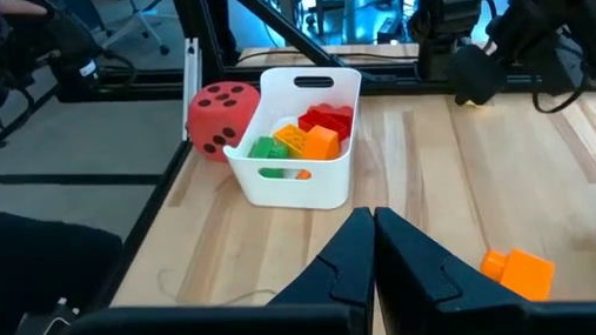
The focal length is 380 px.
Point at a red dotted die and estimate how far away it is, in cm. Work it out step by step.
Pixel: (222, 112)
Endpoints: (201, 153), (234, 82)
Apparent size = √((234 - 201)² + (153 - 82)²) = 78 px
True size ≈ 10.4 cm
Distance from the camera = focal length · true size / apparent size = 380 · 10.4 / 78 = 50.7 cm
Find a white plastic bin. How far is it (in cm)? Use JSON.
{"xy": [294, 172], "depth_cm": 42.1}
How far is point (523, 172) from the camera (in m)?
0.472
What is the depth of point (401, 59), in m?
0.690
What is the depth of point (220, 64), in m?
0.613
